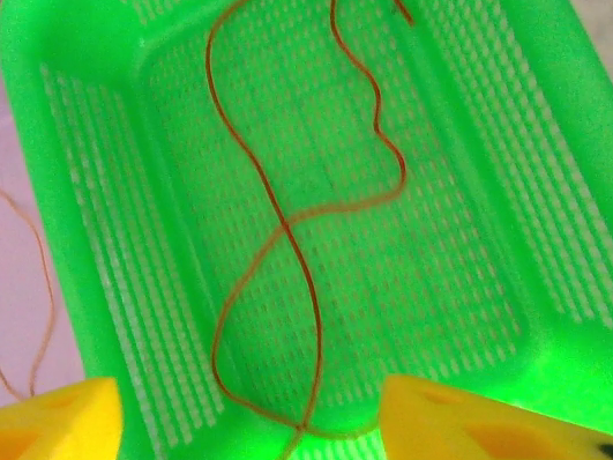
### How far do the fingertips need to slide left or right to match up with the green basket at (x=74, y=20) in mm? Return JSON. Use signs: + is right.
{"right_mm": -111}

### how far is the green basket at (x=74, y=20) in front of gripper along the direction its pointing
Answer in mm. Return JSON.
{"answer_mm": 253}

